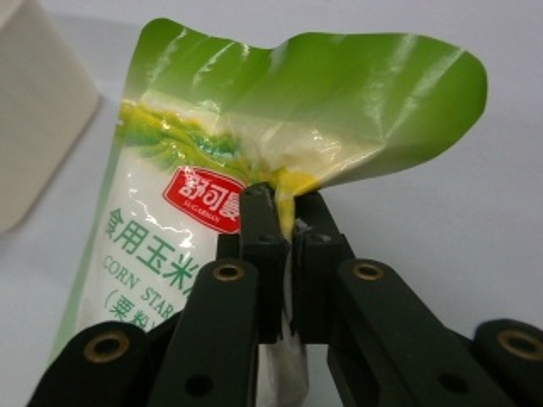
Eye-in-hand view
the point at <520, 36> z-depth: 232 millimetres
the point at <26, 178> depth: 228 millimetres
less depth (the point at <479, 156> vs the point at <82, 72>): the point at <479, 156>
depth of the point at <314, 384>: 167 millimetres
